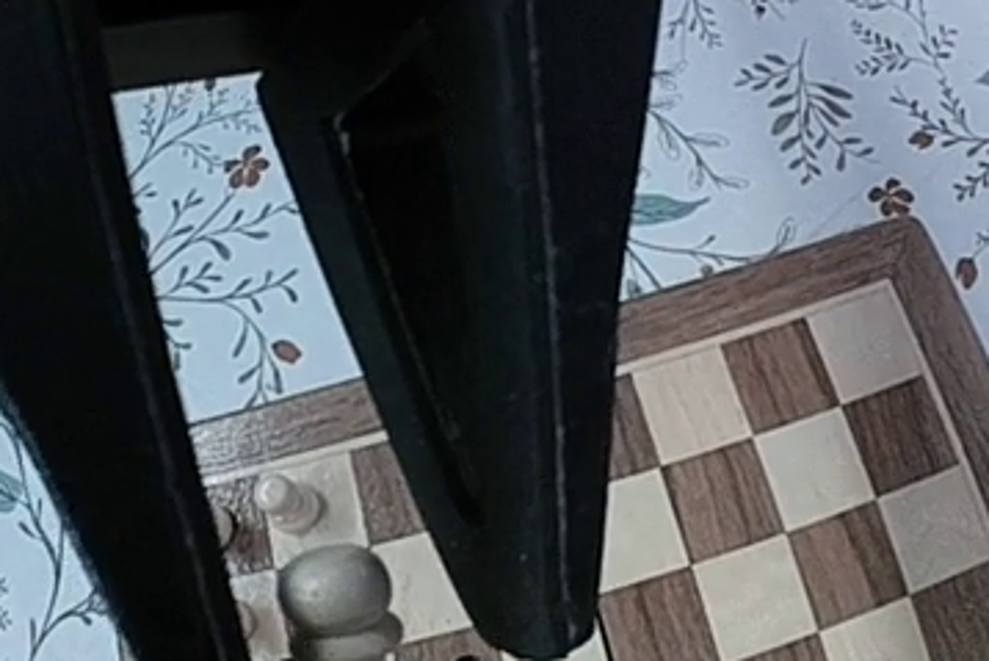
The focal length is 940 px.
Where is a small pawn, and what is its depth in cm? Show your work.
Position in the image: (291, 507)
Edges: (264, 476), (313, 525)
Span in the image = sqrt((313 - 264)**2 + (525 - 476)**2) = 69 px
Actual span ~ 2.1 cm
Distance = focal length * actual span / span in the image = 940 * 2.1 / 69 = 28.6 cm
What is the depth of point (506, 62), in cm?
6.8
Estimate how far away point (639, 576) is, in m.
0.244
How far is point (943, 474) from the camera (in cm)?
23.7
